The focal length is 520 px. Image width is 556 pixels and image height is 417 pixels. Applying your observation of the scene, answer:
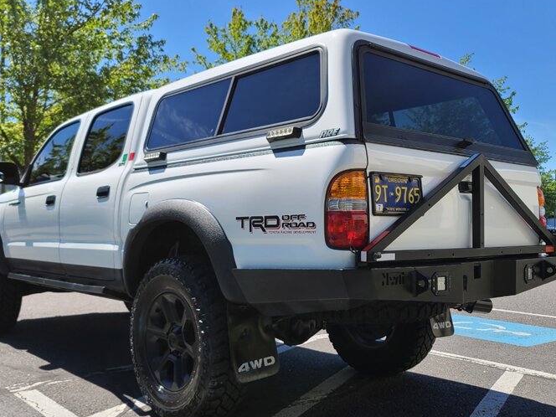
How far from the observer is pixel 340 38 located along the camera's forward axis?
2735 mm

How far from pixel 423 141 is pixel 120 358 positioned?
3.41 m

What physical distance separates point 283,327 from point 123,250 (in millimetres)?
1317

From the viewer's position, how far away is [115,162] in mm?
4008

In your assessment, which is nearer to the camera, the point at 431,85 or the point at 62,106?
the point at 431,85

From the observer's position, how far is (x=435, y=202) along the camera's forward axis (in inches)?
107

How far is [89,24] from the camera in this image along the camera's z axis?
15809 millimetres

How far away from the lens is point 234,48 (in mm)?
21266

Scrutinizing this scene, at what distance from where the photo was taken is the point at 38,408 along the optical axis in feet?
11.3

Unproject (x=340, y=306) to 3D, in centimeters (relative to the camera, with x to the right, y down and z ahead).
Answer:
(29, 46, 246)

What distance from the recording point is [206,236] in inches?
115

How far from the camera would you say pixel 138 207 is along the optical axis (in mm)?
3563

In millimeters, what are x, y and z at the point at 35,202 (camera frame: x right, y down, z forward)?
(-2295, -59, 4904)

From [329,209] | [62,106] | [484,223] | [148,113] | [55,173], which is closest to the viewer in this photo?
[329,209]

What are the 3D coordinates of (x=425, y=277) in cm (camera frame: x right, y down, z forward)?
(71, 33, 251)

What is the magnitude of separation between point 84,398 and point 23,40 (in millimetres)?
13004

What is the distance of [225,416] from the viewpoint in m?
3.13

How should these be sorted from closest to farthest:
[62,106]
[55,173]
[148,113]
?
1. [148,113]
2. [55,173]
3. [62,106]

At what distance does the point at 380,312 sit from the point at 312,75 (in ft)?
4.28

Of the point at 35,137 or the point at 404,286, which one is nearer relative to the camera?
the point at 404,286

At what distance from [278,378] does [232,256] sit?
5.75 ft

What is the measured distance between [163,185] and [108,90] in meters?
13.4
